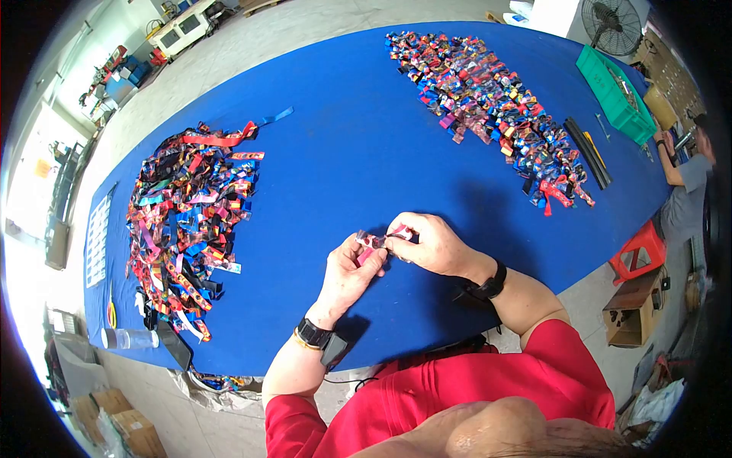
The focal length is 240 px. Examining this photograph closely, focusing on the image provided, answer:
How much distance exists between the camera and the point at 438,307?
379 mm

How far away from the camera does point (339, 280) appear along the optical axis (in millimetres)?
326

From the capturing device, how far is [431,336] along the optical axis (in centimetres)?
37.9

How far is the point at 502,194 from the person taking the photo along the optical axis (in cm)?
42.2

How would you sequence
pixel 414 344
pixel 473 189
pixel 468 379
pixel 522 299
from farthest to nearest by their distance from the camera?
pixel 473 189 > pixel 414 344 > pixel 522 299 > pixel 468 379

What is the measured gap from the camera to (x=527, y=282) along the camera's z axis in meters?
0.30

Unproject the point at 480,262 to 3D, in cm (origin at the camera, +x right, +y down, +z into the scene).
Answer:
(16.4, 5.5, 29.7)

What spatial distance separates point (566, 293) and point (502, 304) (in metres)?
1.12

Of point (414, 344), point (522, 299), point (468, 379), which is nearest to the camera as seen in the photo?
point (468, 379)

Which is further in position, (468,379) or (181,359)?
(181,359)

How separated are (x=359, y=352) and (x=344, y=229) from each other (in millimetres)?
238

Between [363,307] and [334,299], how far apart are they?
0.09 m

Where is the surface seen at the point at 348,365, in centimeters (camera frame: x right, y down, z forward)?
(-2.9, 26.5, 37.9)

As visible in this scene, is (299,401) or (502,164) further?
(502,164)

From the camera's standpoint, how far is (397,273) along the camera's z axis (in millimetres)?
406

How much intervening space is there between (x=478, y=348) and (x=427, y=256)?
289 millimetres

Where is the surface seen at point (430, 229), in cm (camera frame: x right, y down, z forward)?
(9.3, 0.9, 31.6)

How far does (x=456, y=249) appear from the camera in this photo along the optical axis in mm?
301

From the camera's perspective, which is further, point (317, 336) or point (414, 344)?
point (414, 344)

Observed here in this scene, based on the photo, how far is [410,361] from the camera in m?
0.43

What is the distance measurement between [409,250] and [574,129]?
641 millimetres

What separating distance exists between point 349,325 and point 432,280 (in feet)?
0.56

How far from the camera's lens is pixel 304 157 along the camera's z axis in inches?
20.27
